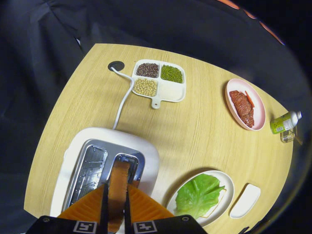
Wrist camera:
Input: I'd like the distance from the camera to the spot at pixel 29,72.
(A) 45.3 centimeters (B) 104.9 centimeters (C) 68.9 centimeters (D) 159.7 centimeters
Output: A
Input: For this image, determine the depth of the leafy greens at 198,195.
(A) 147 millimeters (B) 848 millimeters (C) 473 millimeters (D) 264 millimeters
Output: D
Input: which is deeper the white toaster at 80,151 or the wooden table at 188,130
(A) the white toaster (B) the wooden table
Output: B
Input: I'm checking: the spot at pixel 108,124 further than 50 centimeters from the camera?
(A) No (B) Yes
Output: A
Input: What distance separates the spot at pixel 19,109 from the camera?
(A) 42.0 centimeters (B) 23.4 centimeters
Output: A
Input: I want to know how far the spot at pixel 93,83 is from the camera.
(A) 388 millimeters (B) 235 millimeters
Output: A
